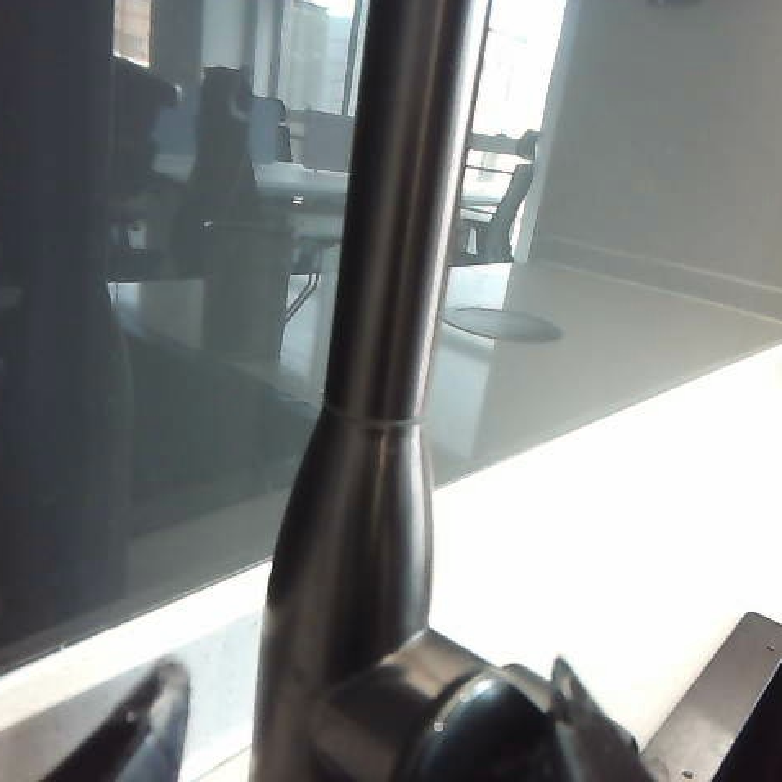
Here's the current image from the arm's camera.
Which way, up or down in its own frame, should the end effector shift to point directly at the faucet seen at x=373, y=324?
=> up
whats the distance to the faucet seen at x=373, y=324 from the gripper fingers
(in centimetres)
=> 4.7 cm
